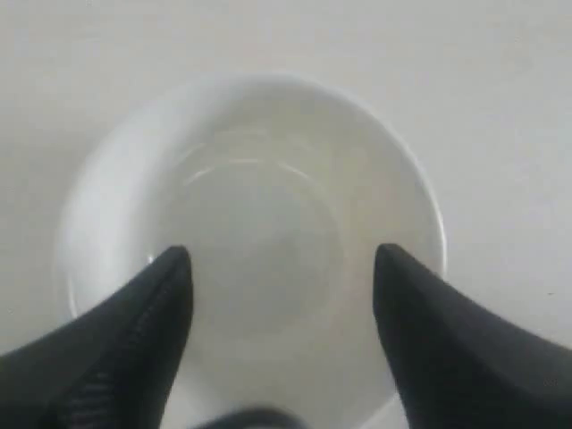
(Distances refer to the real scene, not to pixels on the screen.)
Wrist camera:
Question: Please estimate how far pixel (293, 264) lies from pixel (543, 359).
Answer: About 13.8 cm

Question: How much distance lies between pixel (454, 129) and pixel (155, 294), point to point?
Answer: About 17.3 cm

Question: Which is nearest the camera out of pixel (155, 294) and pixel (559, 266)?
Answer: Pixel (155, 294)

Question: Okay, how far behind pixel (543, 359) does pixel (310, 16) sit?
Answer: About 14.5 cm

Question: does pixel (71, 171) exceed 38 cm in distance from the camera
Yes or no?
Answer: No

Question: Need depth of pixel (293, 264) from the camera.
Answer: About 19.8 cm

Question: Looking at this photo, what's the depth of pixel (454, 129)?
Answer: About 21.8 cm

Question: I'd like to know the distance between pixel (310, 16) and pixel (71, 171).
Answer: About 12.9 cm

